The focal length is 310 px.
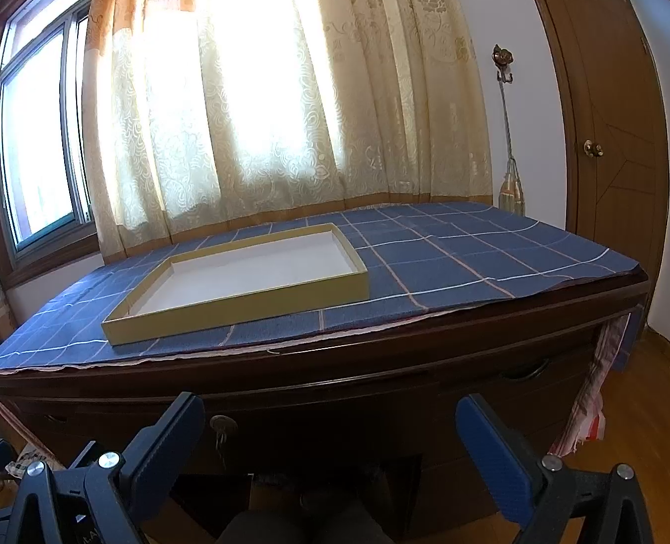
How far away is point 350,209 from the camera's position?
0.780 metres

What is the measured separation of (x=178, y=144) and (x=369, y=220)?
0.530 m

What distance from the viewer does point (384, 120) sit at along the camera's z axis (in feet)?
2.253

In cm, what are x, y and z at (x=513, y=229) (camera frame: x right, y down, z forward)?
(31.8, -8.3, 47.9)

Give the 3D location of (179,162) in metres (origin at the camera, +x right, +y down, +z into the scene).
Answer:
(-0.403, -0.298, 0.694)

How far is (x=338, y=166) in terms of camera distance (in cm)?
73.6

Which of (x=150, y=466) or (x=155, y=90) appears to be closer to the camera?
(x=150, y=466)

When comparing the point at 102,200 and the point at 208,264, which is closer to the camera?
the point at 208,264

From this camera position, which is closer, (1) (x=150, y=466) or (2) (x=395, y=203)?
(1) (x=150, y=466)

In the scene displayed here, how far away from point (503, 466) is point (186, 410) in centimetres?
10.1

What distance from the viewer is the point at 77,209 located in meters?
0.788

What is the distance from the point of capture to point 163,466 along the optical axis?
0.064m

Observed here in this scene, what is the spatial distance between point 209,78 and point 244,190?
12.74 inches

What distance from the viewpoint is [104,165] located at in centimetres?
65.6

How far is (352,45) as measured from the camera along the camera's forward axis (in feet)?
1.993

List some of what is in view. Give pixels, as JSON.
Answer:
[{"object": "shallow tan tray", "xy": [237, 313]}, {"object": "wooden door", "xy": [615, 154]}, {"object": "blue checked cloth", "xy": [450, 264]}]

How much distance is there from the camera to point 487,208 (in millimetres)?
678

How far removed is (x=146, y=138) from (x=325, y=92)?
0.482 meters
